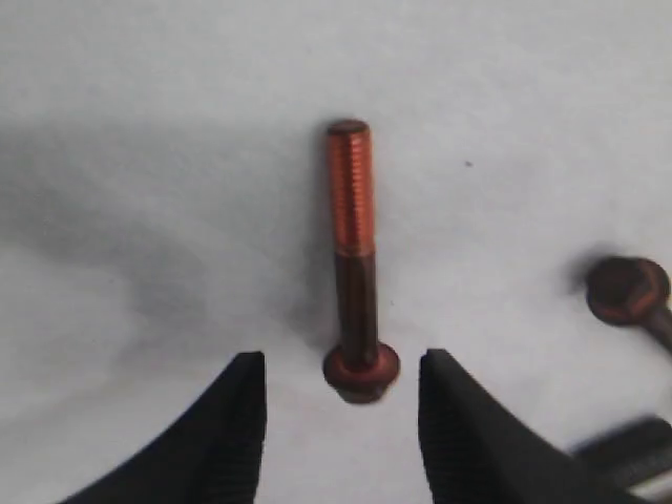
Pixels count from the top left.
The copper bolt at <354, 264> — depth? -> 13.3 cm
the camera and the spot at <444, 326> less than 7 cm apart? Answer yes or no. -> No
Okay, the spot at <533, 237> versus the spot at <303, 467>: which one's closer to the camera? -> The spot at <533, 237>
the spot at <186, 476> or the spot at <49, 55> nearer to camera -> The spot at <186, 476>
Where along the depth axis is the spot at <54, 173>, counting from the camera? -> 11.5 cm
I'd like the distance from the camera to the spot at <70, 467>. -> 16.4 cm
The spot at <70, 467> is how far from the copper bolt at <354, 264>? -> 11.6 cm
